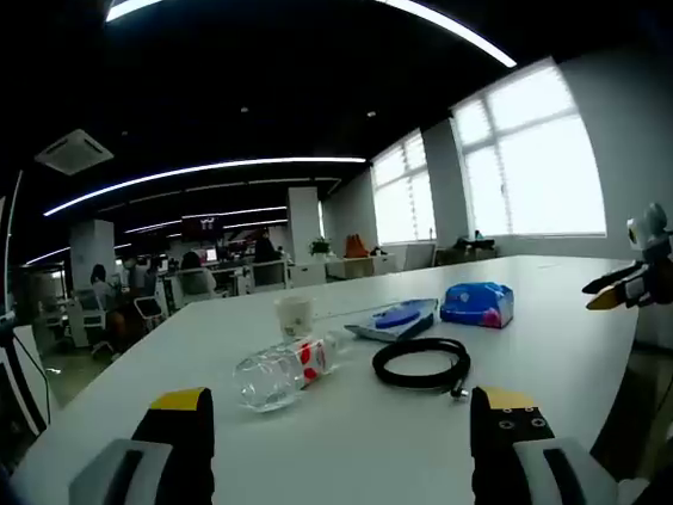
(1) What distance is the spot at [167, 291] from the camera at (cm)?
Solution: 254.3cm
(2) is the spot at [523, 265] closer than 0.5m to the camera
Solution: nope
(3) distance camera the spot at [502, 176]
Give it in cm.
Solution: 249.0cm
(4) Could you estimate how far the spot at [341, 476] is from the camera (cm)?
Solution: 13.1cm
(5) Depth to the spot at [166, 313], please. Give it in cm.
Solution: 253.1cm
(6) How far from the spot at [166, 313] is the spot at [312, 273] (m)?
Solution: 1.994m
